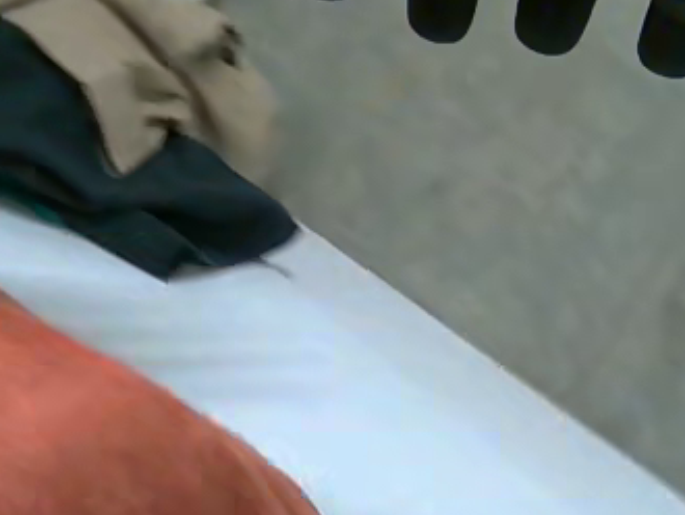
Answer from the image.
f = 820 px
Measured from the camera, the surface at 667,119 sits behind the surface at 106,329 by 9.7 inches.
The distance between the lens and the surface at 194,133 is 23.3 inches.
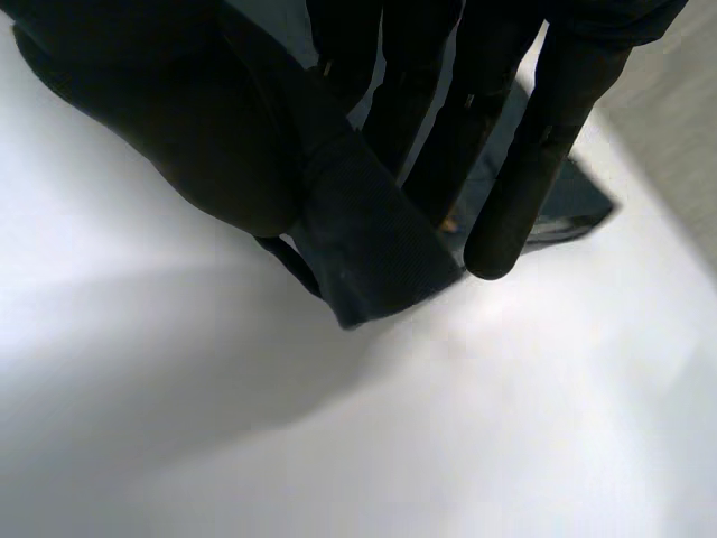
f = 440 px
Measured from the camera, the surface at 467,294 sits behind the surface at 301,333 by 2.6 inches.
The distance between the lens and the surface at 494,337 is 10.1 inches.
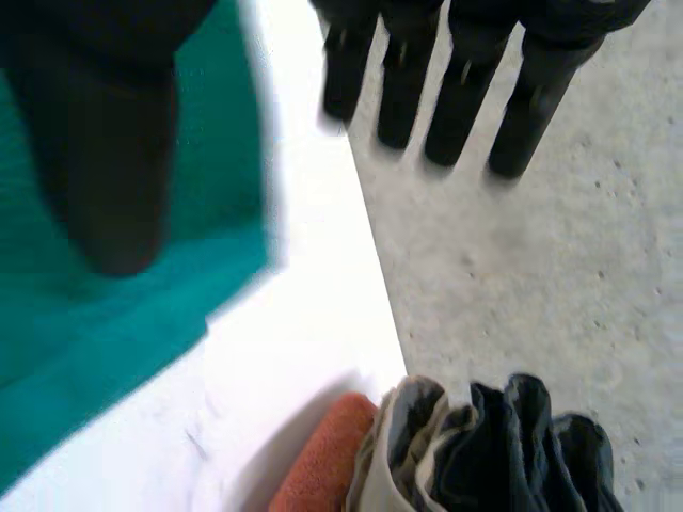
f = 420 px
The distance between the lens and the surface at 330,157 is 17.7 inches.
